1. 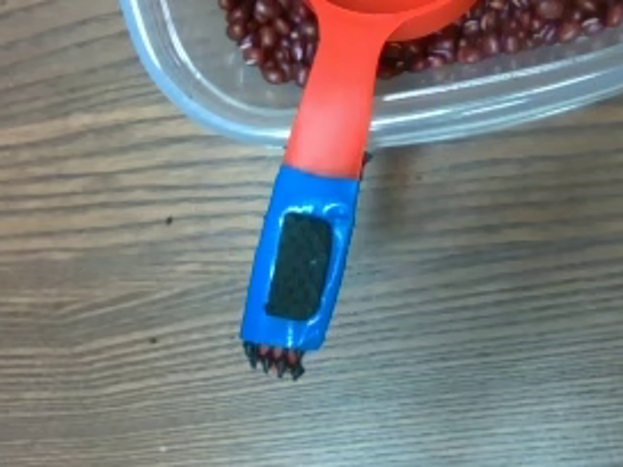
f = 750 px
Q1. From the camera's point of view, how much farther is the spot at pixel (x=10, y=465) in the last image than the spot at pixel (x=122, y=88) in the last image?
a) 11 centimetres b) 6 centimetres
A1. b

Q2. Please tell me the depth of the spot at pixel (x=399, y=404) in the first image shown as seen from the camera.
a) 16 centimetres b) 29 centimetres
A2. b

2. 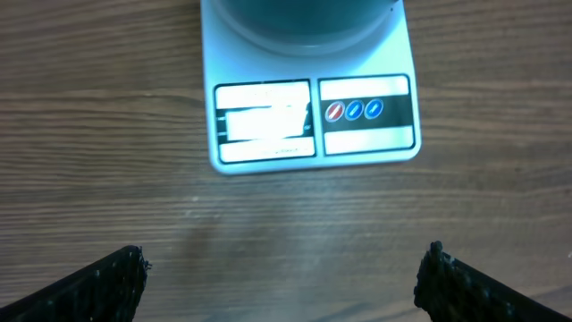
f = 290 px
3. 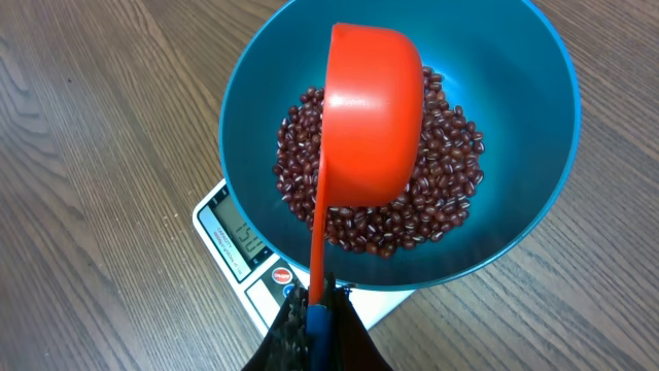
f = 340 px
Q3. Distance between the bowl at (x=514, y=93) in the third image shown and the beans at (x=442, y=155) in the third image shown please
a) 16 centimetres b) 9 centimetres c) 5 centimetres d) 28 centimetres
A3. c

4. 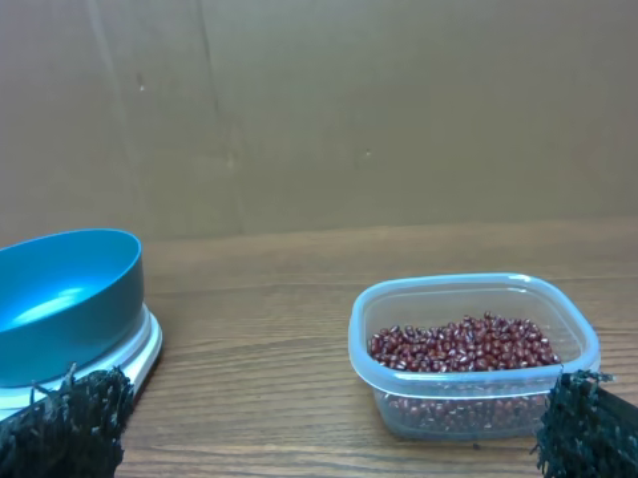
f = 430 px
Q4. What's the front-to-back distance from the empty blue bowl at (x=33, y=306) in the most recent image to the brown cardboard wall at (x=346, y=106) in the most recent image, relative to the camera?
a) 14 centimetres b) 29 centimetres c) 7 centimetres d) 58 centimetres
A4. a

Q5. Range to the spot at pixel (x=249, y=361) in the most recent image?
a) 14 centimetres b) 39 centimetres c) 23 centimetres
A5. b

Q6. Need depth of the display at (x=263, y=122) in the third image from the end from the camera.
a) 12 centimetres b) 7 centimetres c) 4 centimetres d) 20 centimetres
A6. d

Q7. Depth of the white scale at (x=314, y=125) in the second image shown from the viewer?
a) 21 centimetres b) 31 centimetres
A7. a

